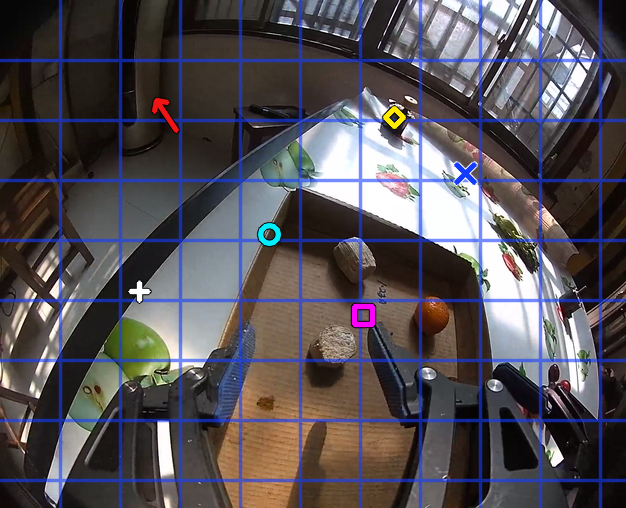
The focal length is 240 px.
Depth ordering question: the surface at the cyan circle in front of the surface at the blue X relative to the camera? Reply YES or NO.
YES

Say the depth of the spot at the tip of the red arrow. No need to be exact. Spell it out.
one hundred eleven centimetres

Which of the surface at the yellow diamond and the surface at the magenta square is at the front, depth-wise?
the surface at the magenta square

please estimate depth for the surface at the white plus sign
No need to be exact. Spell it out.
twelve centimetres

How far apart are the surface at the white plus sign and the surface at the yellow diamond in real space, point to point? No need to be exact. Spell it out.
fifty-six centimetres

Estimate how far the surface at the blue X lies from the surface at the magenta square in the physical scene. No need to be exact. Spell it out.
fifty-four centimetres

